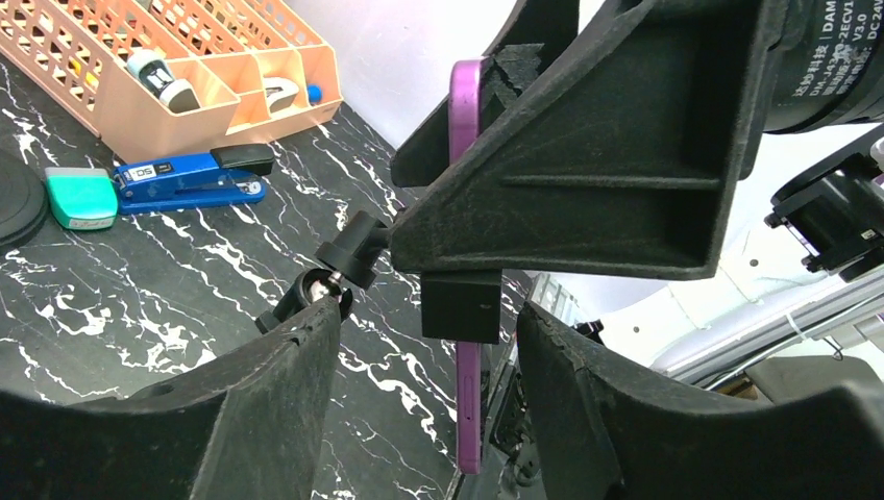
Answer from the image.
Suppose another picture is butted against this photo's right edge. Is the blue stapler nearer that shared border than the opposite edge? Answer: no
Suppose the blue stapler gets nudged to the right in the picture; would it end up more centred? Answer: yes
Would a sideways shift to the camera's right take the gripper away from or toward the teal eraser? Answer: away from
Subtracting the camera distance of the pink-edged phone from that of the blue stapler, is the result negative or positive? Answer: positive
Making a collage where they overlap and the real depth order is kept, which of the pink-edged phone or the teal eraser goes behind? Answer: the teal eraser
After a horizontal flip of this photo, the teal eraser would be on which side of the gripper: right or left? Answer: right
